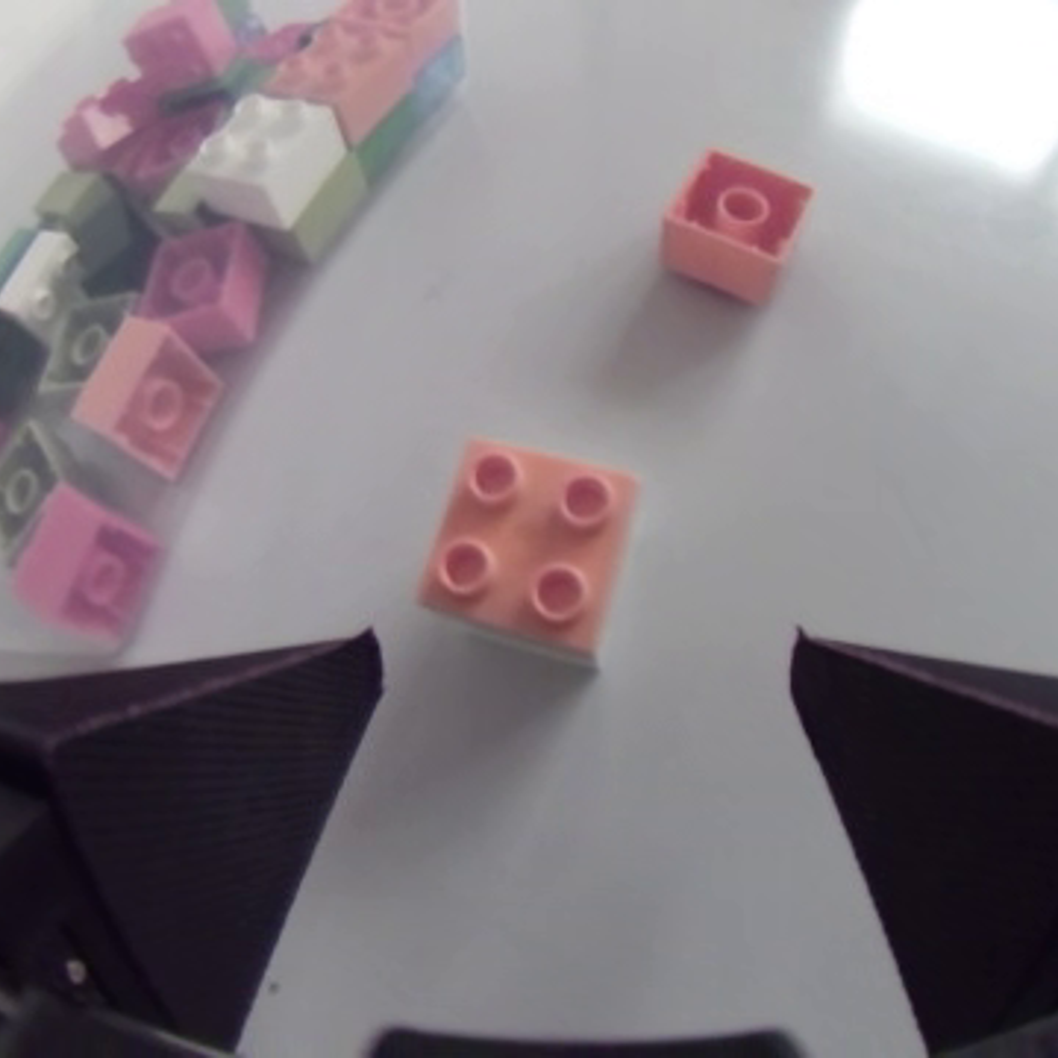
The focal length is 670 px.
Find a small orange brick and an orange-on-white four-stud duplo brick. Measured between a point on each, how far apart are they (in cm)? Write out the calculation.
Small orange brick: pixel (733, 224), depth ≈ 15.6 cm
Orange-on-white four-stud duplo brick: pixel (533, 551), depth ≈ 11.0 cm
Gap in the image plane ≈ 8.8 cm
Depth gap = 15.6 − 11.0 = 4.6 cm
Distance = √(gap in the image plane² + depth gap²) = √(8.8² + 4.6²) = 9.9 cm
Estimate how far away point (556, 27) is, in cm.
22.5
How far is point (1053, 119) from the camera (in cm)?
20.1
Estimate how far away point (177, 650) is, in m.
0.15
